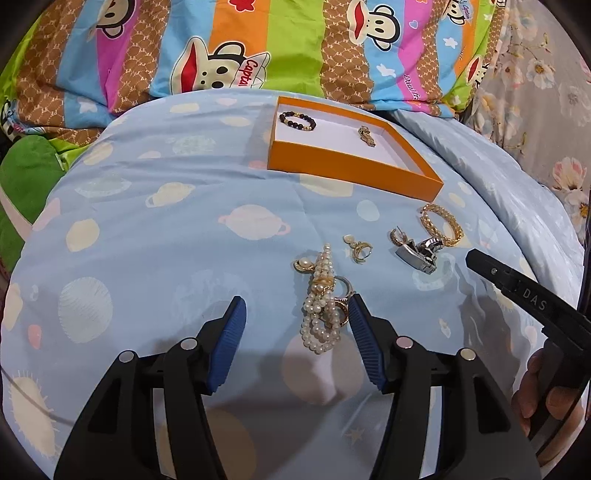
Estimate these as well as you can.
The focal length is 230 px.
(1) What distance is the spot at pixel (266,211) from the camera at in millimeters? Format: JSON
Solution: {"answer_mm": 180}
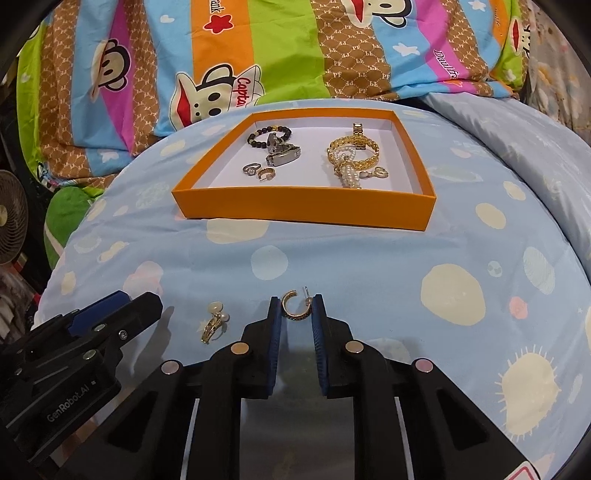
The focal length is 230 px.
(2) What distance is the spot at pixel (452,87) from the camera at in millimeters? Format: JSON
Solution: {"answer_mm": 338}
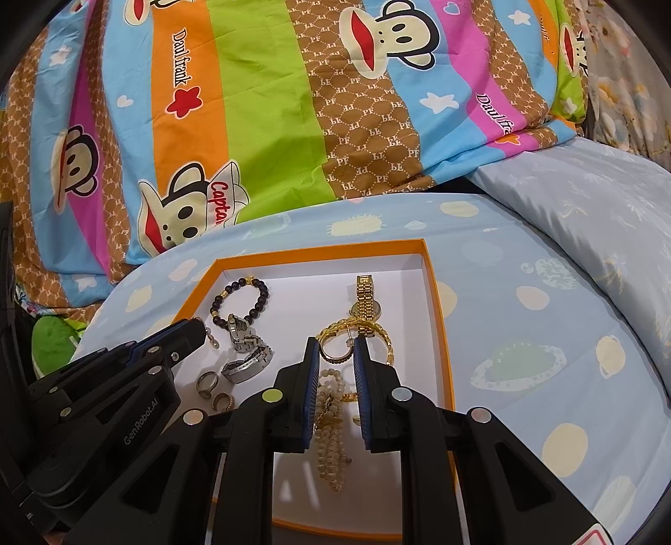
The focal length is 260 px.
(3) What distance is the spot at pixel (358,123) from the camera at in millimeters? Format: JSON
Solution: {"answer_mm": 349}
